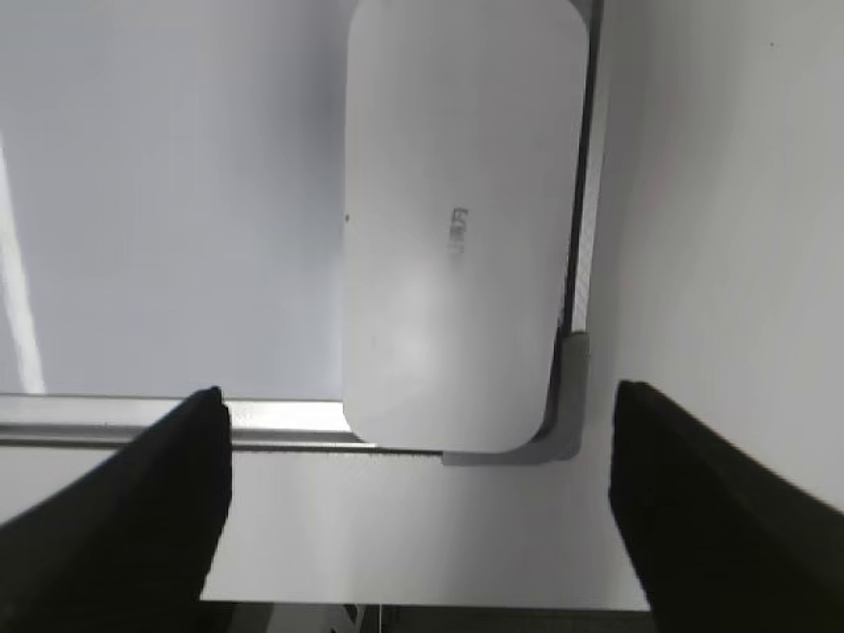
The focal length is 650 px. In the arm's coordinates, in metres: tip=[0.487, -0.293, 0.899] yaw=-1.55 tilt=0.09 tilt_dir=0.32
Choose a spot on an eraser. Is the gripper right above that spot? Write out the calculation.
Eraser: pixel (455, 219)
Where the gripper would land: (420, 299)
Gap right in the image: about 0.009 m
Gap up in the image: about 0.023 m
Image right, in the arm's axes = (cos(yaw), sin(yaw)) = (cos(-1.55), sin(-1.55)) = (0.021, -1.000)
Image up, in the arm's axes = (-sin(yaw), cos(yaw)) = (1.000, 0.021)
Move = gap right * image right + gap up * image up = 0.009 * (0.021, -1.000) + 0.023 * (1.000, 0.021) = (0.023, -0.009) m
Goal = tip + move = (0.487, -0.293) + (0.023, -0.009) = (0.510, -0.302) m
Length of the move = sqrt(0.023^2 + (-0.009)^2) = 0.025 m
Lined up (within 0.02 m)? 0.025 >= 0.02, so no
